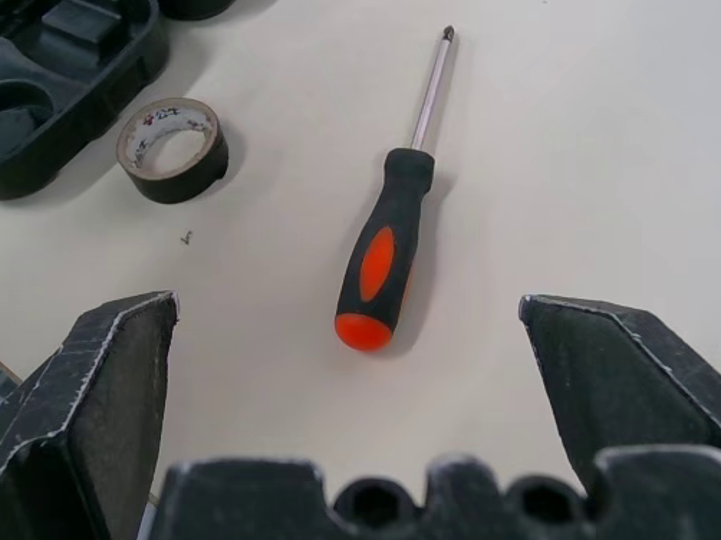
The estimated width of the tape roll is 49 mm.
In this image, the depth of the screwdriver is roughly 214 mm.
The distance of the tape roll at x=168, y=117 from the screwdriver at x=379, y=269 is about 141 mm.
